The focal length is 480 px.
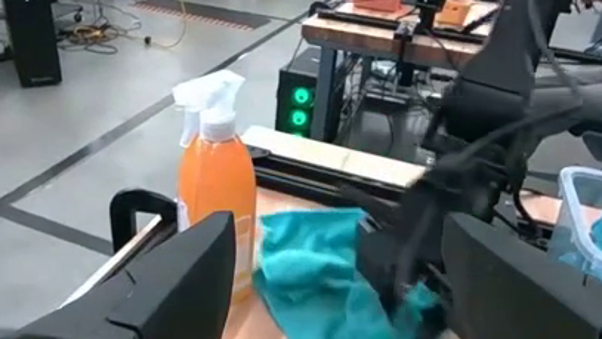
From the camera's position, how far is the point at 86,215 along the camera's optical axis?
2.013 metres

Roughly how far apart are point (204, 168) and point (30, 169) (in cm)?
219.1

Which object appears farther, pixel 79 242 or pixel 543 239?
pixel 79 242

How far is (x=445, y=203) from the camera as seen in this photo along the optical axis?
1.211ft

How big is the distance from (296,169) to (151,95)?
2.621 m

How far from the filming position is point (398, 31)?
5.328ft

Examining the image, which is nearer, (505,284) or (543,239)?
(505,284)

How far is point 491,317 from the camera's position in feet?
0.280

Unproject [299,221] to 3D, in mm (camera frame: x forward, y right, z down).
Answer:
(661, -2, 70)

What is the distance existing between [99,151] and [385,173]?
81.65 inches

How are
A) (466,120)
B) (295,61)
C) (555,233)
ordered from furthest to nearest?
(295,61), (555,233), (466,120)

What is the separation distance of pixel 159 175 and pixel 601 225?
208.2 centimetres

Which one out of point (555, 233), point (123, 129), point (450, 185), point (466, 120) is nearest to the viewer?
point (450, 185)

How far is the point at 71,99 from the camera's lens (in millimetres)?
2996

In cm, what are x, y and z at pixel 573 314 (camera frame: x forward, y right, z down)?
(6.5, 3.7, 1.9)

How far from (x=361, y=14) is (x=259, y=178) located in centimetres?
130.4

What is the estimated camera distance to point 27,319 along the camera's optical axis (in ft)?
4.998

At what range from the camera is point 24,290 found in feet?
5.337

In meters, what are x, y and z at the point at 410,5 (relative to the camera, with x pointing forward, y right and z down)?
(1.908, 0.442, -0.664)

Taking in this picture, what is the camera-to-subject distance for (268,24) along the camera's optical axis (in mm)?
4802

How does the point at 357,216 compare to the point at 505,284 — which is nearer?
the point at 505,284

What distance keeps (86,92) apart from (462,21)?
2.401 meters

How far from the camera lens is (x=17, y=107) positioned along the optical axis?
2.844 meters
